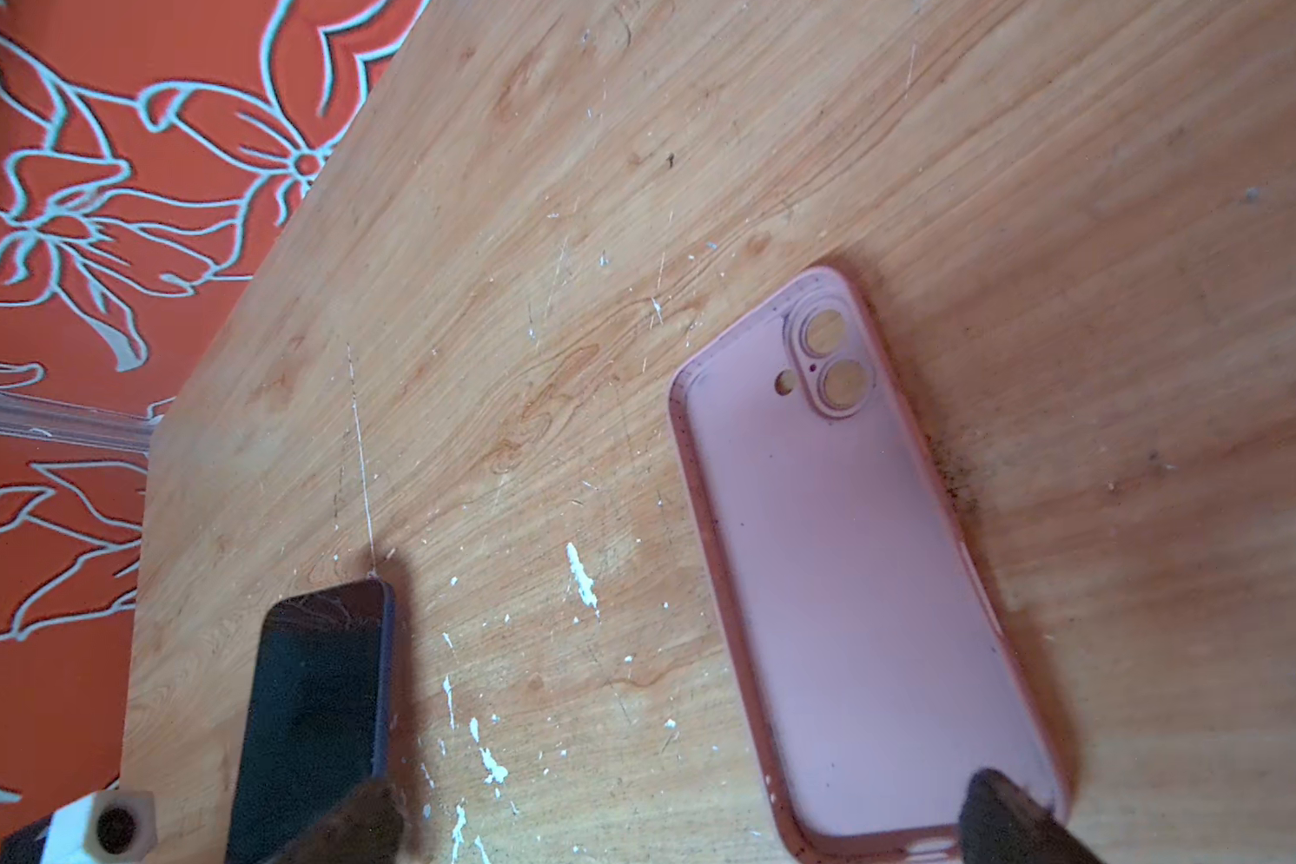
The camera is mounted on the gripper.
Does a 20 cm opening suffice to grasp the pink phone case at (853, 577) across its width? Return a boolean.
true
